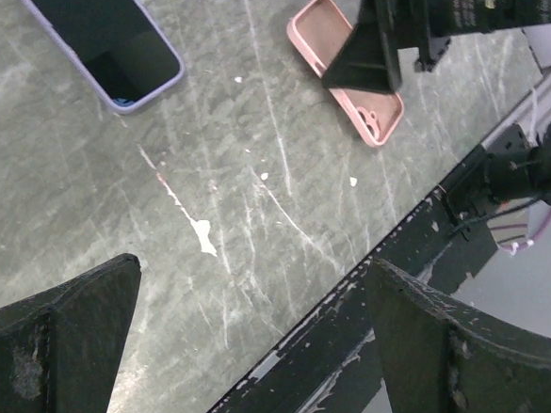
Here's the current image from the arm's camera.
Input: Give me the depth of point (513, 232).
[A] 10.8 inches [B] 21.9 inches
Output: [B]
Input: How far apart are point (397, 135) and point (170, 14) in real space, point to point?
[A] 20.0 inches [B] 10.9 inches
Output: [B]
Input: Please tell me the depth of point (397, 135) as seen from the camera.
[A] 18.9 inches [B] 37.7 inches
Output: [A]
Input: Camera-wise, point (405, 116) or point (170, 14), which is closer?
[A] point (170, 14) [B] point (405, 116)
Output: [A]
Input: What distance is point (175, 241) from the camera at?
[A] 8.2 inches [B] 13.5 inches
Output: [B]
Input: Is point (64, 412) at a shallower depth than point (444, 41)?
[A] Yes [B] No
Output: [A]
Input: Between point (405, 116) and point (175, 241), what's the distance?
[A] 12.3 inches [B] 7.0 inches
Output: [A]
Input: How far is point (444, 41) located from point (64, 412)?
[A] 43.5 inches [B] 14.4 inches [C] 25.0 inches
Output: [B]
